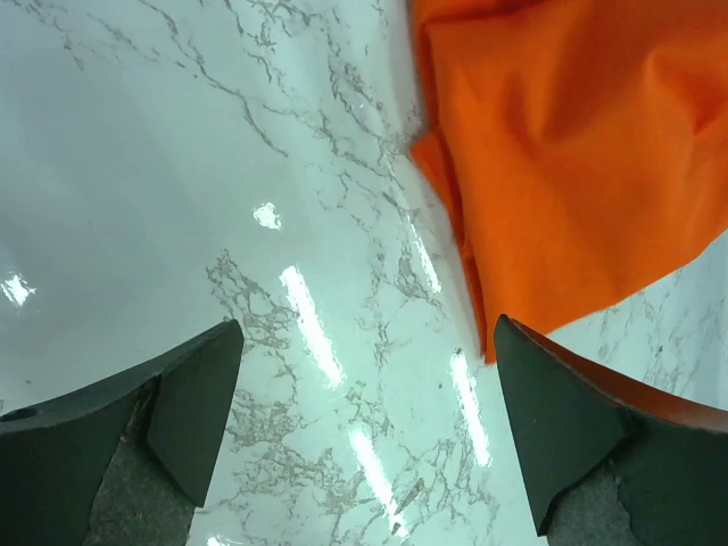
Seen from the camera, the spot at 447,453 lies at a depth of 0.277 m.
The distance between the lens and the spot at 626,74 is 0.206 m.
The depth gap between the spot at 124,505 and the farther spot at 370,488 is 0.169 m.
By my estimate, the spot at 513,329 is 0.133 m from the camera.
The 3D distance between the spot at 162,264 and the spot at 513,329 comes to 0.126 m.
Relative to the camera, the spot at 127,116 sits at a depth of 0.148 m.
